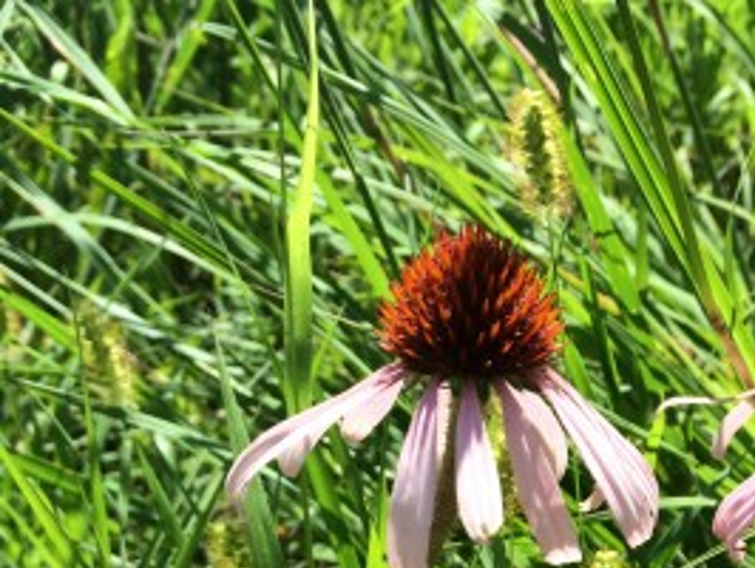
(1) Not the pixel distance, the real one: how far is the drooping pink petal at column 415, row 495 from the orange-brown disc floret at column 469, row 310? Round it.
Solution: 4 cm
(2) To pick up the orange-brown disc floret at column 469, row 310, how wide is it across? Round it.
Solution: 3 cm
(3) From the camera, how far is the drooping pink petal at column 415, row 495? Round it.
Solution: 46 cm
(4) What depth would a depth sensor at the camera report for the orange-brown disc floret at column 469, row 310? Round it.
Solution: 49 cm
